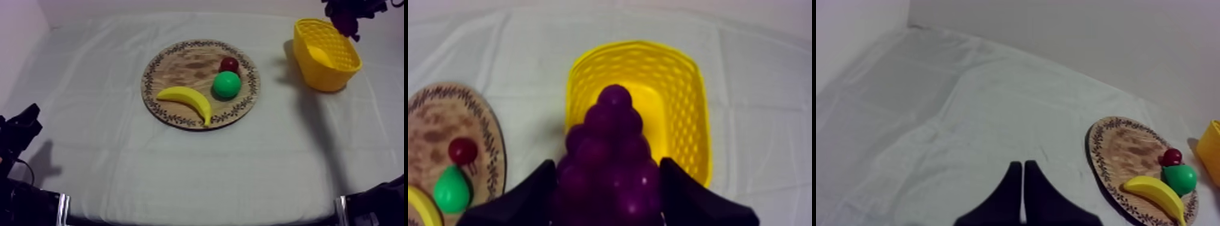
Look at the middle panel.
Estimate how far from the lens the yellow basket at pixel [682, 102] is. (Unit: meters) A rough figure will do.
About 0.35 m.
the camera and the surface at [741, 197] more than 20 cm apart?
Yes.
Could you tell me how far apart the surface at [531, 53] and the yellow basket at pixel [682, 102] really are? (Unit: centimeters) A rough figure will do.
About 27 cm.
